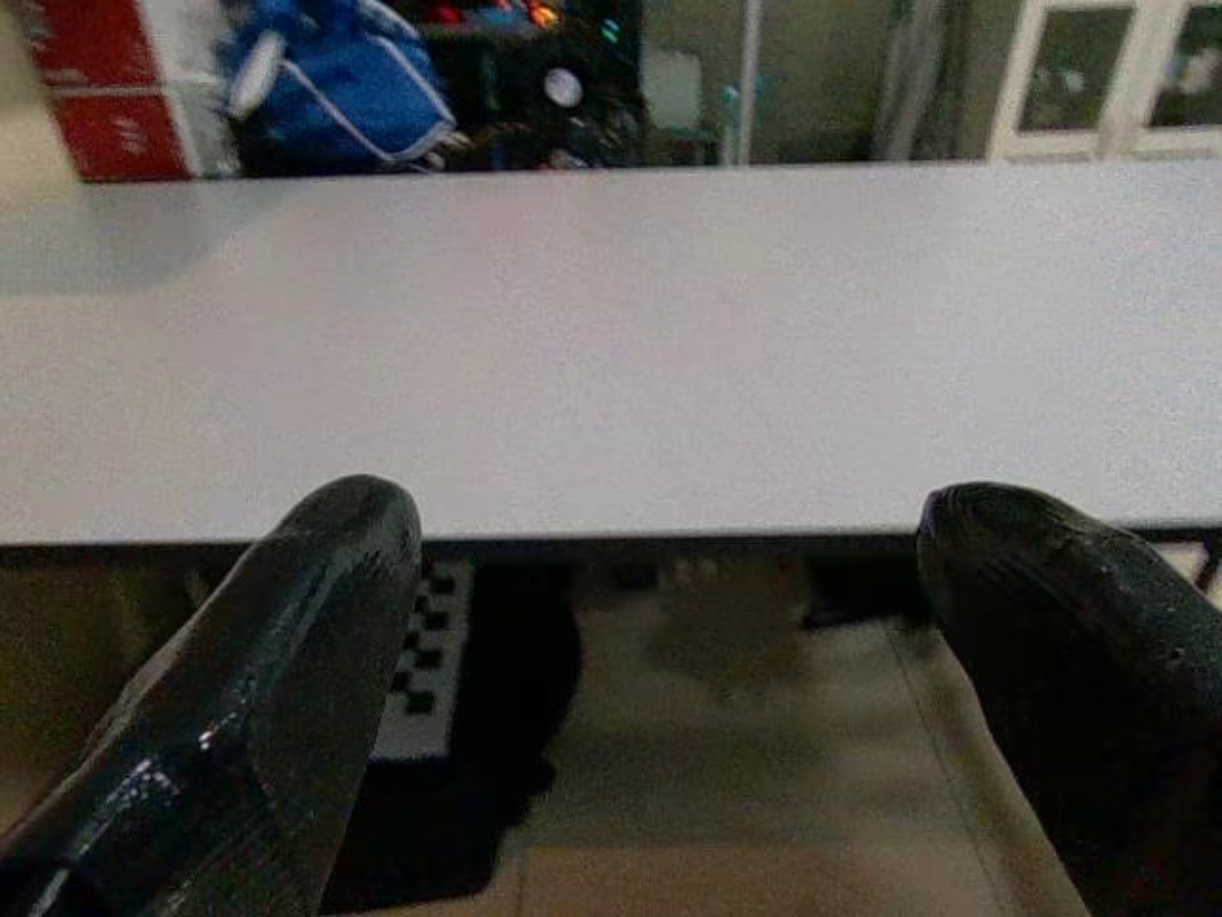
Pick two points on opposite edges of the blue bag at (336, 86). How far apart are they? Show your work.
Real size ≈ 24.6 cm
Edge pixels: (230, 86), (438, 86)
Apparent size = 438 - 230 = 208 px
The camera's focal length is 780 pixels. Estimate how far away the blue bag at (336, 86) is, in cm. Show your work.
Depth = focal length · real size / apparent size = 780 · 24.6 / 208 = 92.2 cm
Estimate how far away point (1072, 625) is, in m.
0.07
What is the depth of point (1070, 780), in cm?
7.4
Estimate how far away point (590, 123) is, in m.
1.15
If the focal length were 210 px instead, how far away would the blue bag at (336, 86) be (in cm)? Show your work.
Depth = focal length · real size / apparent size = 210 · 24.6 / 208 = 24.8 cm
